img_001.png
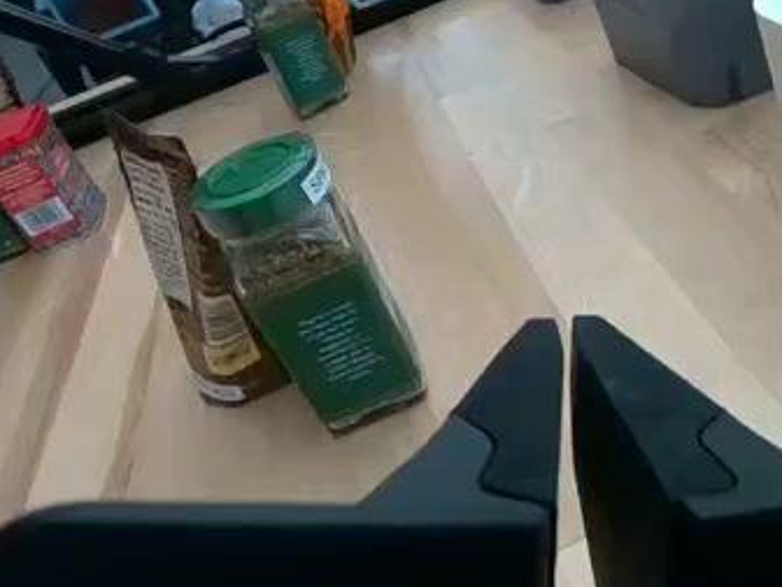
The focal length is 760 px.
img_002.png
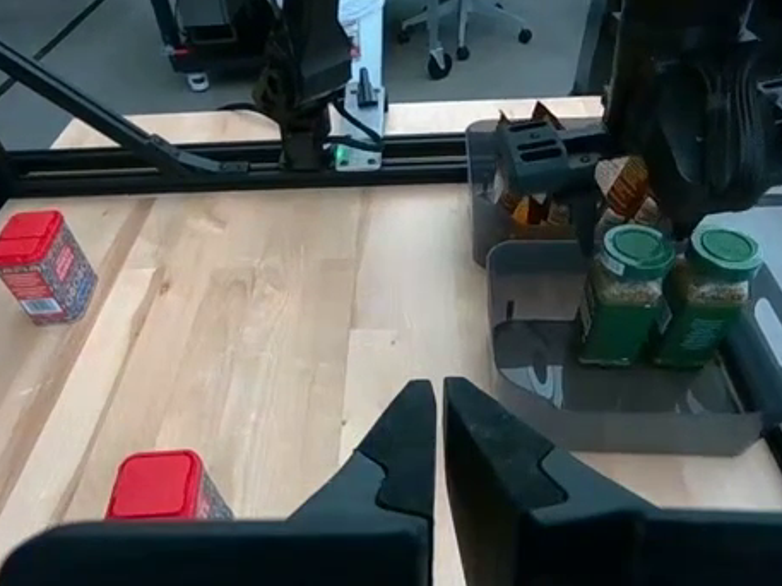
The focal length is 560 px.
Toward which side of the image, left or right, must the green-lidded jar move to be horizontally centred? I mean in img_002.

left

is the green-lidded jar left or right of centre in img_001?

left

